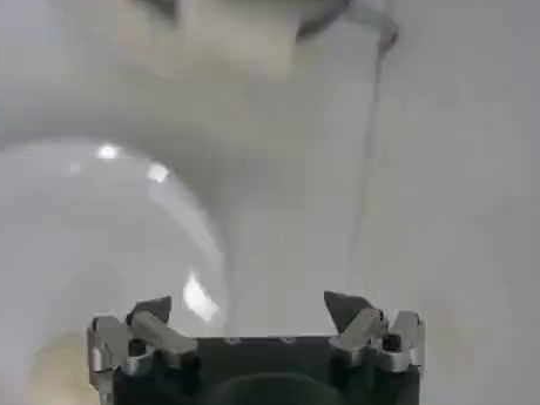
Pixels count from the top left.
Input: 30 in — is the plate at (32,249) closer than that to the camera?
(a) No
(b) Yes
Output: (b) Yes
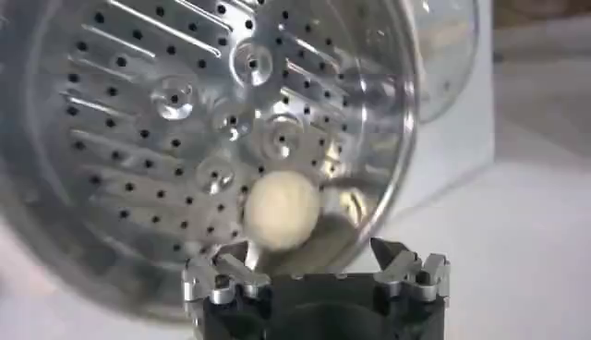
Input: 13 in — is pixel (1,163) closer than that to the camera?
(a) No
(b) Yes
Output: (b) Yes
